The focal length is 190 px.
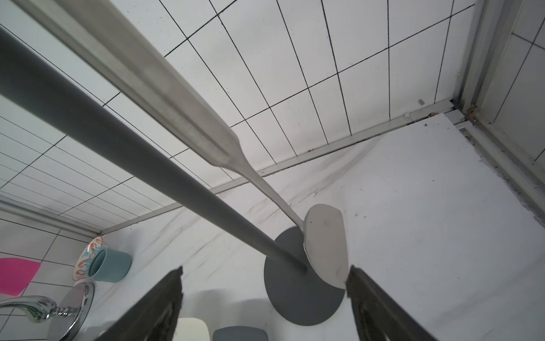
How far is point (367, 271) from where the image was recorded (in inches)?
11.23

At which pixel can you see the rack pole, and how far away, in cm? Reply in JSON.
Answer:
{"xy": [116, 138], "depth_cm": 8.9}

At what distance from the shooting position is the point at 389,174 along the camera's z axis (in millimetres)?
341

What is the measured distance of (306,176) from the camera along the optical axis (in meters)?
0.417

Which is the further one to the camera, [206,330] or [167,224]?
[167,224]

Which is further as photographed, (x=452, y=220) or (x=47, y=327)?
(x=47, y=327)

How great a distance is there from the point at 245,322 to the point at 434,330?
261 mm

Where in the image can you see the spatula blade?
(326, 243)

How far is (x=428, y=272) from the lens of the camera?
0.844ft

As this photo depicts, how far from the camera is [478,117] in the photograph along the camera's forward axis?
35.7 centimetres

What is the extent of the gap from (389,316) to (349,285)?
0.031 meters

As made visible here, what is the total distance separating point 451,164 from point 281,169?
0.992ft

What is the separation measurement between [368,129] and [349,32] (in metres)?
0.195

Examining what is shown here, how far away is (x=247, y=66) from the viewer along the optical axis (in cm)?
31.3

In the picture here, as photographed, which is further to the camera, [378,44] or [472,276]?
[378,44]

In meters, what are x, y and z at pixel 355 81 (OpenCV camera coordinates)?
(0.143, -0.144, 0.342)

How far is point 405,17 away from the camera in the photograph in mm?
277

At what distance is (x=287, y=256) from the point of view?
0.826 feet

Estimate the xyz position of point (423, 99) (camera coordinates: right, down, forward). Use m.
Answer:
(0.284, -0.125, 0.378)
